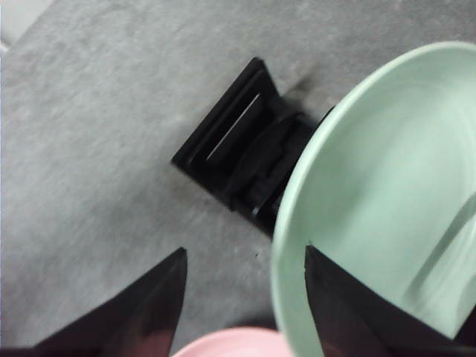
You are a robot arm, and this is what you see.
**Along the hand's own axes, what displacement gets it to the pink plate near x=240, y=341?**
Left 0.3 centimeters / down 14.7 centimeters / forward 9.9 centimeters

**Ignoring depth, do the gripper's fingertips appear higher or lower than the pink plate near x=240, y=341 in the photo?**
Higher

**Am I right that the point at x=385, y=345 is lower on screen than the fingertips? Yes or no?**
Yes

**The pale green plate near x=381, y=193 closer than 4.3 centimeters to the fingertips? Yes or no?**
No

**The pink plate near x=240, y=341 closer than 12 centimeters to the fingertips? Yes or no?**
No

